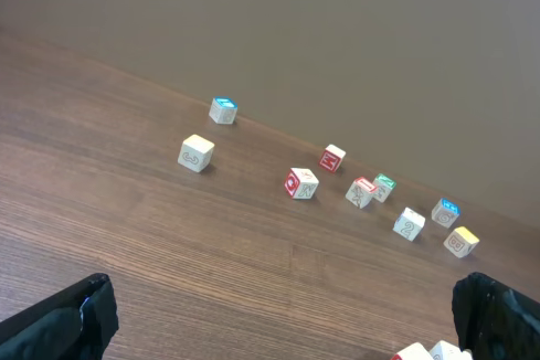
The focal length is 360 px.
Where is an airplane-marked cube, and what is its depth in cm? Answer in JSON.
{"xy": [196, 151], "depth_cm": 42.2}
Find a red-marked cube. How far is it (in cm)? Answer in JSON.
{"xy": [332, 155], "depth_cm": 56.9}
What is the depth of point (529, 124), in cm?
62.4
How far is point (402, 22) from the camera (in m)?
0.55
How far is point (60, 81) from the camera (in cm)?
48.3
